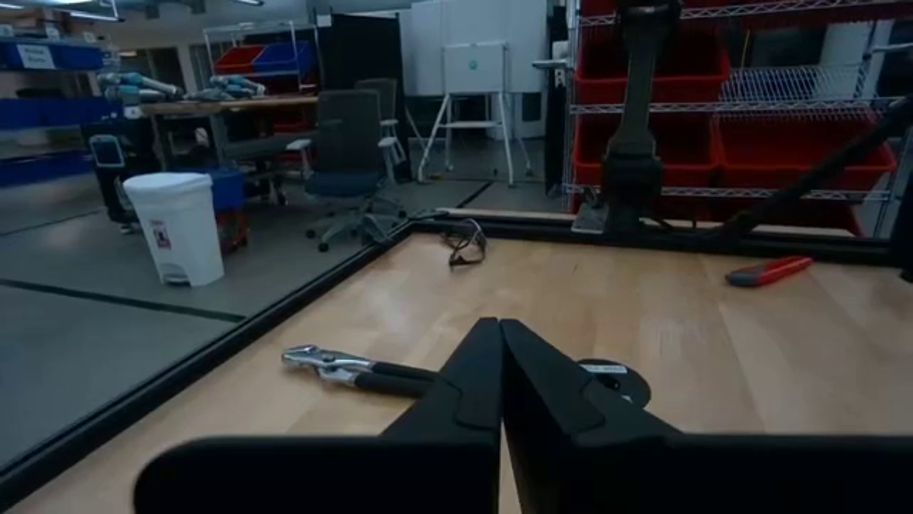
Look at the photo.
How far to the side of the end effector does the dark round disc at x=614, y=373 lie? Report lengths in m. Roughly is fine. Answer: Right by 0.11 meters.
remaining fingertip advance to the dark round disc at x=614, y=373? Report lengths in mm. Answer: About 213 millimeters.
